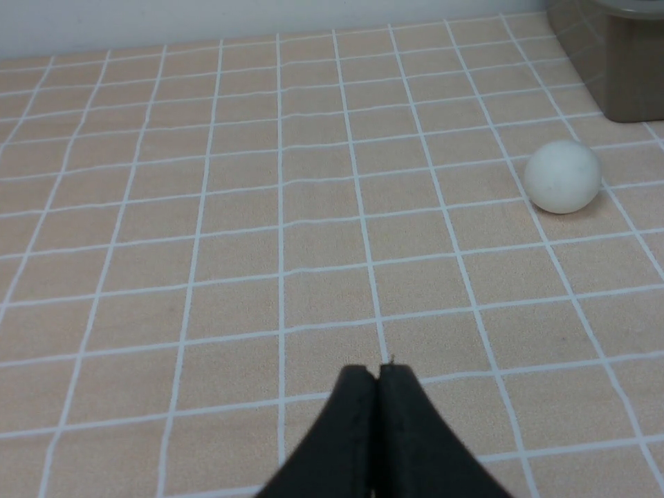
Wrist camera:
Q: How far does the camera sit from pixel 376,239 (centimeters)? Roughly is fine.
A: 35
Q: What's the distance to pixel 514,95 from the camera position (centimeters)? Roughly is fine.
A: 45
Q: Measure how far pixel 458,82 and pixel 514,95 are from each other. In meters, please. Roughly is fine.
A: 0.04
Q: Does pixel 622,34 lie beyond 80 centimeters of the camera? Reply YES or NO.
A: NO
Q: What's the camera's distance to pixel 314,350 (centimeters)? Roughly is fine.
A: 29
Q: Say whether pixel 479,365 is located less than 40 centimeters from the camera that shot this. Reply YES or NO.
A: YES
